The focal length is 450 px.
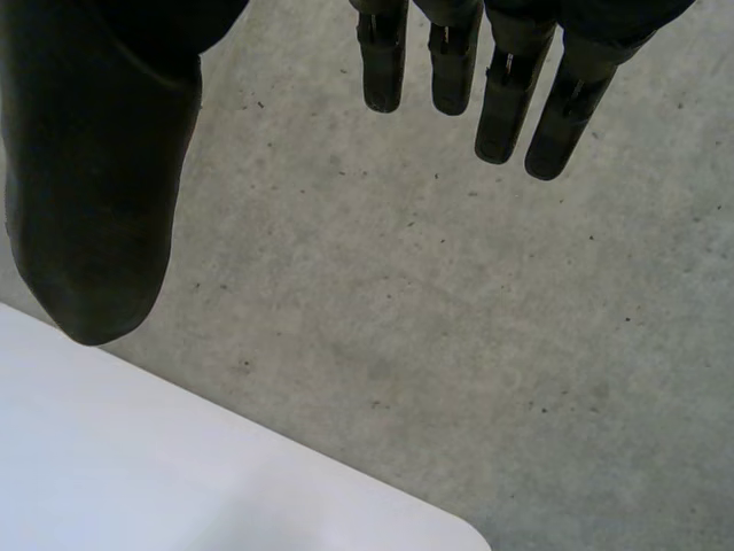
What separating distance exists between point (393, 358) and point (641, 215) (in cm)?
40.6

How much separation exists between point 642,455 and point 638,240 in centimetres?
32.4

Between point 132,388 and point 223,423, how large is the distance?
0.132 m

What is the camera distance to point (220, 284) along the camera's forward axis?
660 mm

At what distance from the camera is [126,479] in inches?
18.12

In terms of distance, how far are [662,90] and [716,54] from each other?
8.1 cm

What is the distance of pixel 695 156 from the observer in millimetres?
621

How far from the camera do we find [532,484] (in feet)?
2.251

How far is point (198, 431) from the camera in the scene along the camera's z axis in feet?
1.955

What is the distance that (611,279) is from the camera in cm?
64.5

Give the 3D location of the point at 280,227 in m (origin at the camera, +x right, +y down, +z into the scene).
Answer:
(-0.118, -0.063, 0.648)

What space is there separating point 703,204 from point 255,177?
63.2 cm

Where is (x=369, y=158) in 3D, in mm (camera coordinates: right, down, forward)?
(10, -158, 634)

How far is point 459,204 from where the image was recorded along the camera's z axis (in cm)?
63.9

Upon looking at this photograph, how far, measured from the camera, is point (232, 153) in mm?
637

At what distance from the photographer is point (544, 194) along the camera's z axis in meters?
0.634

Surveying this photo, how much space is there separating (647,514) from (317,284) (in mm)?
615

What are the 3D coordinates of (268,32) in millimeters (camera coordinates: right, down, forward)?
(-129, -328, 617)
